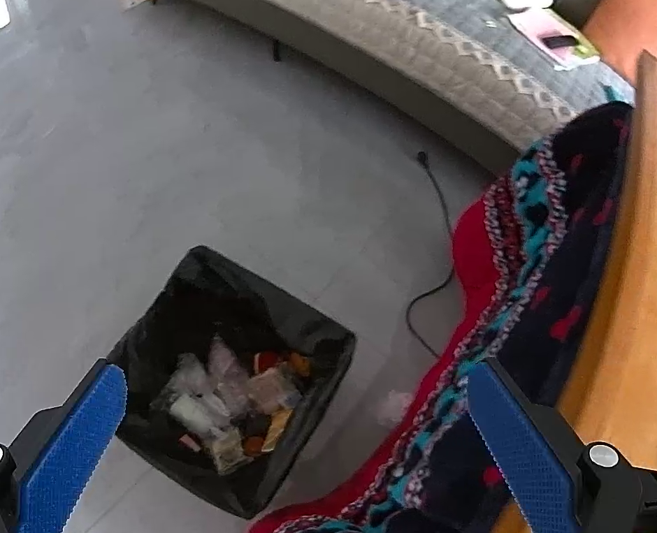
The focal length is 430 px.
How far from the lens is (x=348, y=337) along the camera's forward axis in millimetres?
685

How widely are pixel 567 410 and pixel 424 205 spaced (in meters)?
0.940

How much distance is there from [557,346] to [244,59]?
1293 millimetres

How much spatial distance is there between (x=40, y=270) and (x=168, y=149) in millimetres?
466

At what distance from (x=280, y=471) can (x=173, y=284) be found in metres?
0.345

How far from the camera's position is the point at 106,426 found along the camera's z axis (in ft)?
0.300

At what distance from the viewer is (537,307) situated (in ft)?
1.501

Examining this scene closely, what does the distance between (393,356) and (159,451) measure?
51.0 centimetres

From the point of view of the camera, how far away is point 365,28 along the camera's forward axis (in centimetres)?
89.7

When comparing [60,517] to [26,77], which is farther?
[26,77]

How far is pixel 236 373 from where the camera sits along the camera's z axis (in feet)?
2.613

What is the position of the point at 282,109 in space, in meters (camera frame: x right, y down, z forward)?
(-0.130, -0.458, 1.197)

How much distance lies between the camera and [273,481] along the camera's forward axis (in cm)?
56.7

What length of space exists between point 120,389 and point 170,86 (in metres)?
1.314

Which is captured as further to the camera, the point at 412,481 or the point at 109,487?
the point at 109,487

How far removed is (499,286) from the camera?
0.738 m

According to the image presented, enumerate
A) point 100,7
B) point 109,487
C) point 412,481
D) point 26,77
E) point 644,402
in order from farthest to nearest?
point 100,7 > point 26,77 > point 109,487 > point 412,481 > point 644,402

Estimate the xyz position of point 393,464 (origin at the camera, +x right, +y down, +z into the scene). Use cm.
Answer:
(9.3, 27.2, 54.7)

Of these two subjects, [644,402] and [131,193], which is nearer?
[644,402]

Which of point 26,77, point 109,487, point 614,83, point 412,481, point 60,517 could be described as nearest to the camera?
point 60,517

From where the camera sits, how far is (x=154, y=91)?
1176mm

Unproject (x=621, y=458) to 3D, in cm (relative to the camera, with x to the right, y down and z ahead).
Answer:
(5.9, 3.8, 6.6)

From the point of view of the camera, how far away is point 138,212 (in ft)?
3.203
